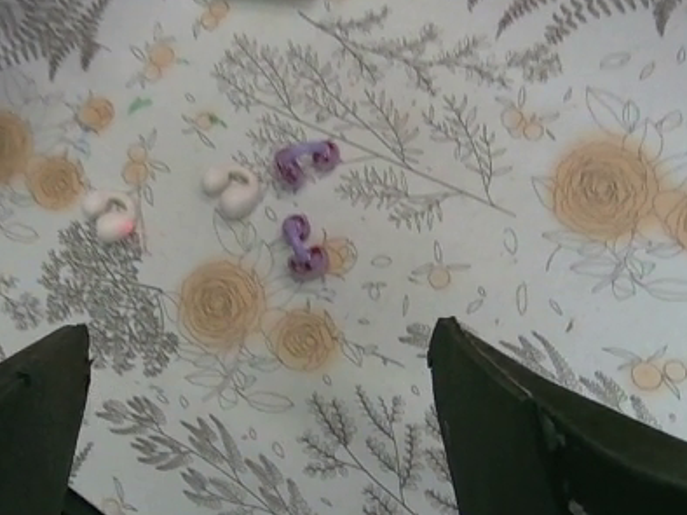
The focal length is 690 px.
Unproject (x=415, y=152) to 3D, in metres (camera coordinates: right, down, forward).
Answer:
(0.031, -0.047, 0.311)

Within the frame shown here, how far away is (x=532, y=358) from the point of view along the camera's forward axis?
0.957ft

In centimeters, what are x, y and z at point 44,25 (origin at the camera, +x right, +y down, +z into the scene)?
(-15.6, -12.2, 34.2)

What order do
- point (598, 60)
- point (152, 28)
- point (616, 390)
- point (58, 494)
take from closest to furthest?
point (58, 494) → point (616, 390) → point (598, 60) → point (152, 28)

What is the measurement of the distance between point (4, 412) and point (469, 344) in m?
0.082

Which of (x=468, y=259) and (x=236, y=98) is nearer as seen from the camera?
(x=468, y=259)

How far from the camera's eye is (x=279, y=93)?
0.322 meters

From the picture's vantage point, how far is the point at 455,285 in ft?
0.983

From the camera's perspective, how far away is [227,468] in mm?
296

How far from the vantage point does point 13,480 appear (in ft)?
0.331

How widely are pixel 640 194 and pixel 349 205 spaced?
0.396 feet

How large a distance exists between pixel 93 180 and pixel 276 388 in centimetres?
13.5

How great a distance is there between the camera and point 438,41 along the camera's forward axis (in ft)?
1.043

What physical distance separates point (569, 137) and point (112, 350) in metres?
0.225

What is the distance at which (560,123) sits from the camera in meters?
0.306

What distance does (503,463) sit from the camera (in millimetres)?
109

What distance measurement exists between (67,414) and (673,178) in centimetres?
26.2

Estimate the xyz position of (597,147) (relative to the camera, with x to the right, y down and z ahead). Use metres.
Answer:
(0.107, -0.047, 0.303)

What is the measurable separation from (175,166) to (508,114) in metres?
0.154

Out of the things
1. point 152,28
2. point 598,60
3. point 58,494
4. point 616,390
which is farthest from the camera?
point 152,28

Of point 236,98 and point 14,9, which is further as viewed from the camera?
point 14,9

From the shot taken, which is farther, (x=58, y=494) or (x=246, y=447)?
(x=246, y=447)

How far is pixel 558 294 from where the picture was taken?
0.968ft
